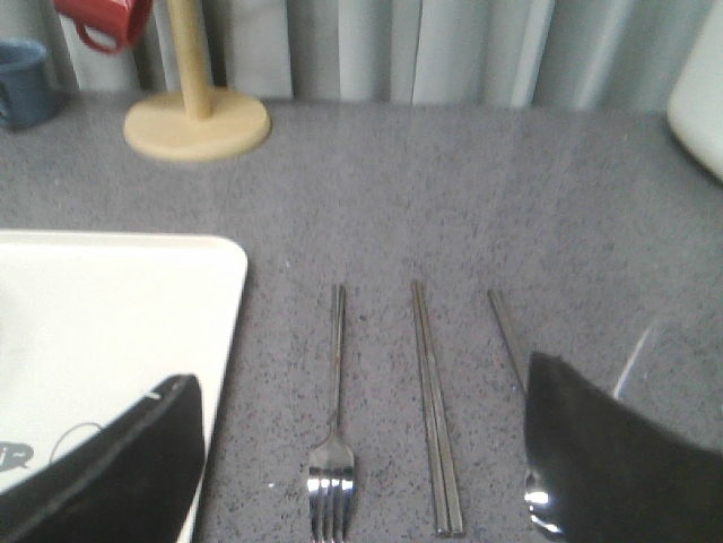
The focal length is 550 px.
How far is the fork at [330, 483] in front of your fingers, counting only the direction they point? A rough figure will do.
14 centimeters.
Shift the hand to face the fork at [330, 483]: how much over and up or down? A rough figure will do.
Left 2 centimeters, then down 14 centimeters.
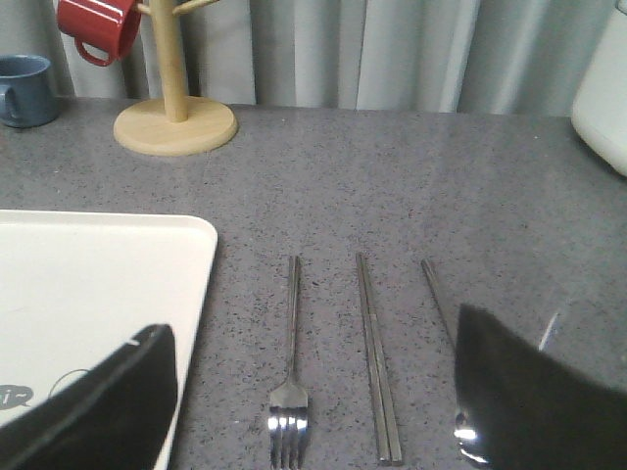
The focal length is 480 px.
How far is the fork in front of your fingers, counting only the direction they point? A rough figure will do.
15 centimeters.
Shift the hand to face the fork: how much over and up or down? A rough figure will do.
Left 2 centimeters, then down 14 centimeters.
